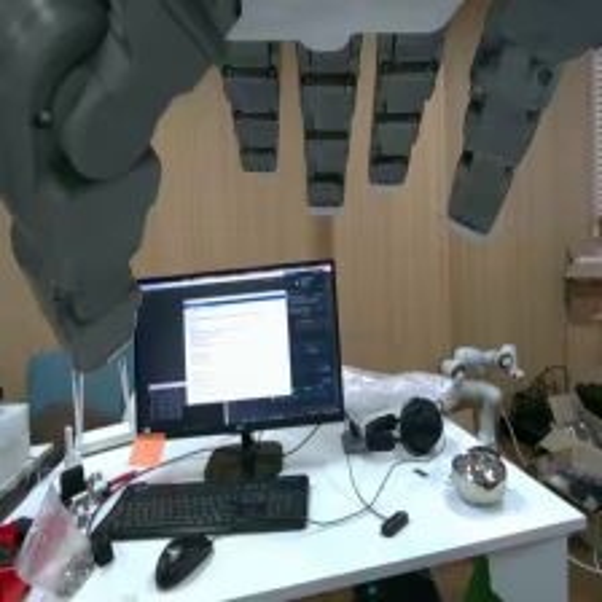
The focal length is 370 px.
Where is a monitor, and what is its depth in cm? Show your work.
Position in the image: (243, 353)
Endpoints: (134, 367), (340, 353)
Size in pixels = √((340 - 134)² + (367 - 353)²) = 206 px
Real size ≈ 54.1 cm
Depth = focal length × real size / size in pixels = 370 × 54.1 / 206 = 97.2 cm
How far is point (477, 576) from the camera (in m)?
1.184
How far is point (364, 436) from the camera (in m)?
1.029
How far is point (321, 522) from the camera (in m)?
0.738
